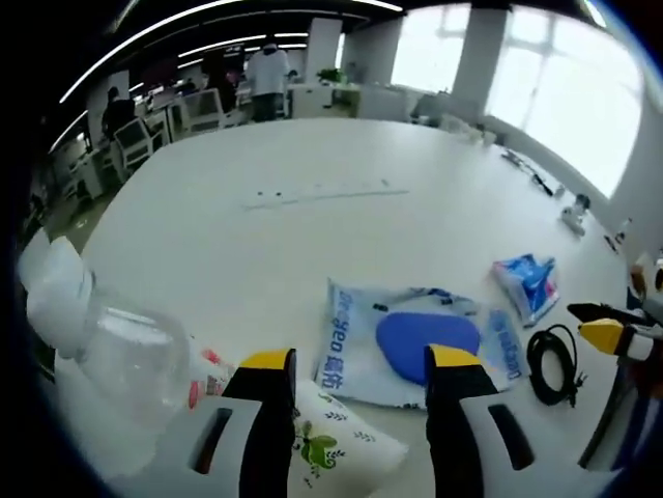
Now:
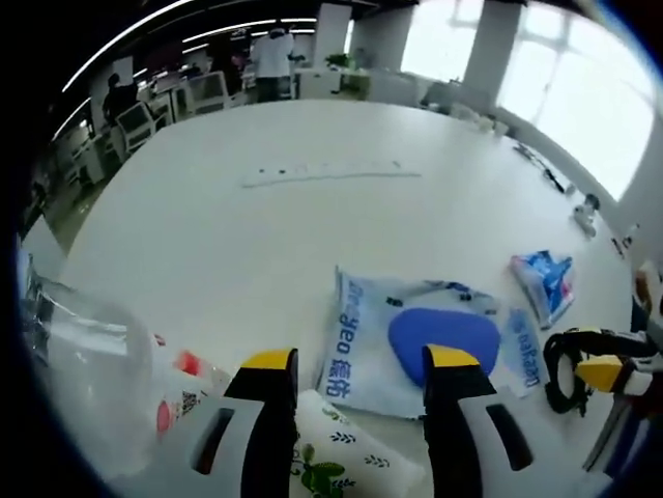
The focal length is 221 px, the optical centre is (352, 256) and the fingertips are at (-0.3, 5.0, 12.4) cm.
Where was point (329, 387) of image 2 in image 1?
[325, 380]
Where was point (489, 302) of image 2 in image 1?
[469, 305]
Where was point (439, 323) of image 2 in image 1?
[423, 325]
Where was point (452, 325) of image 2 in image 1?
[434, 326]
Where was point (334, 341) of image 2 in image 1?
[327, 341]
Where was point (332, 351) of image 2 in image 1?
[326, 349]
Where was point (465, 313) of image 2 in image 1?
[447, 316]
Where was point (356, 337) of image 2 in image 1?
[347, 338]
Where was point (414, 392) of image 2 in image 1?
[403, 385]
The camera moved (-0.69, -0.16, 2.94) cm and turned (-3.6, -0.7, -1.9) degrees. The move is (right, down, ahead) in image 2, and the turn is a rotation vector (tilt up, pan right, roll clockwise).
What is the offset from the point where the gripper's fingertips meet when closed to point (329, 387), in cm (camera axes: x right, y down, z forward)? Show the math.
Same point in image 1: (325, 380)
Lens distortion: noticeable, but triangulation still works here
Corrected for the turn = (325, 380) rotated by (3.6, 0.7, 1.9) degrees = (325, 361)
Shift in y = 361 - 387 = -26 px
Pixels from centre = 361 - 256 = 105 px
Depth = (focal length * move down - pixels from centre * move ahead) / shift = (221 * (-0.16) - 105 * 2.94) / (-26) = (-35.36 - 308.7) / (-26) = -344.06 / (-26) = 13.2 cm
Right of the camera ≈ -1.5 cm
Down from the camera ≈ 9.0 cm
Offset = (right, down, depth) - fingertips = (-1.5, 9.0, 13.2) - (-0.3, 5.0, 12.4) = (-1.2, 4.0, 0.8) cm
Between the fingers? no
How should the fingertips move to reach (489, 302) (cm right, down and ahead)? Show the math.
Same point in image 1: (469, 305)
Lens distortion: too large to triangulate
Depth by eye ≈ 19.5 cm
Right of the camera ≈ 14.3 cm
Down from the camera ≈ 4.8 cm
Offset = (right, down, depth) - fingertips = (14.3, 4.8, 19.5) - (-0.3, 5.0, 12.4) = (14.6, -0.2, 7.1) cm
Between the fingers? no
